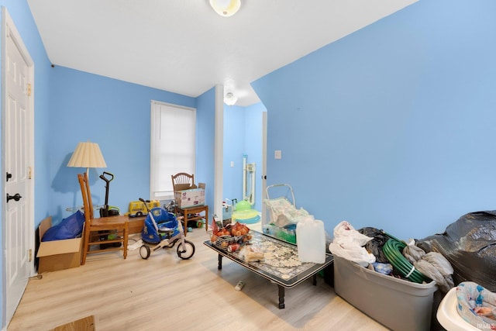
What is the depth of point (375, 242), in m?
1.718
